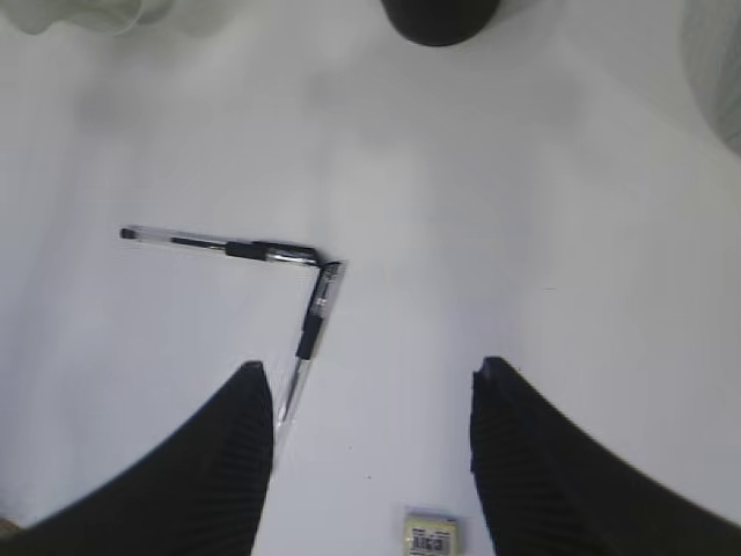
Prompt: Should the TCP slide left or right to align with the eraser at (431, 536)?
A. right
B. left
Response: A. right

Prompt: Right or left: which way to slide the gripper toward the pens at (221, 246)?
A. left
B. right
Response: A. left

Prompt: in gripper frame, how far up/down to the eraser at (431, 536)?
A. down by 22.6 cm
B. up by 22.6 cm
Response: A. down by 22.6 cm

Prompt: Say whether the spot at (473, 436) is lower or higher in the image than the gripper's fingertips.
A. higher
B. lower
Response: B. lower

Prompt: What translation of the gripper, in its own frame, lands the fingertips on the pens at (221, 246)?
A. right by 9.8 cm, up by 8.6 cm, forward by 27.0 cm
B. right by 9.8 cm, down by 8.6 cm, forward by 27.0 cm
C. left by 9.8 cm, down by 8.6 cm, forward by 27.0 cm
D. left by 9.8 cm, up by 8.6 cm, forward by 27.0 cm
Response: C. left by 9.8 cm, down by 8.6 cm, forward by 27.0 cm

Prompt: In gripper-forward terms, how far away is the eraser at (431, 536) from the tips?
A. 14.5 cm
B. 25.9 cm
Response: A. 14.5 cm

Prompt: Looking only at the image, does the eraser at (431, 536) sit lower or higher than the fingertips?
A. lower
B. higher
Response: A. lower

